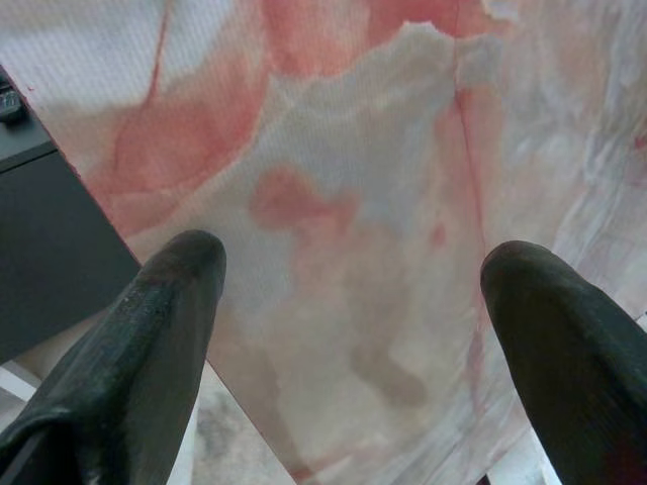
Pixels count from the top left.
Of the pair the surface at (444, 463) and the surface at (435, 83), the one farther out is the surface at (444, 463).
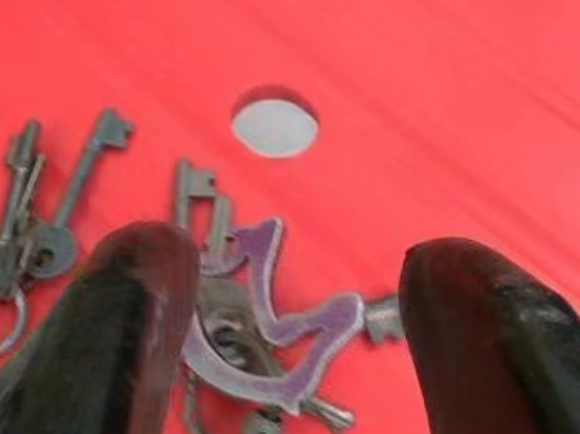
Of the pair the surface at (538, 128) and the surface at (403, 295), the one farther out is the surface at (538, 128).
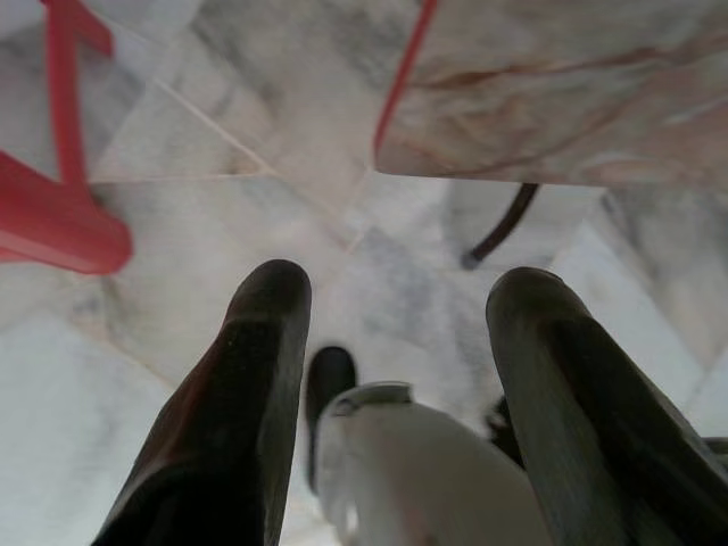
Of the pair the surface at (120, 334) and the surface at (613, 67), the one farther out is the surface at (120, 334).
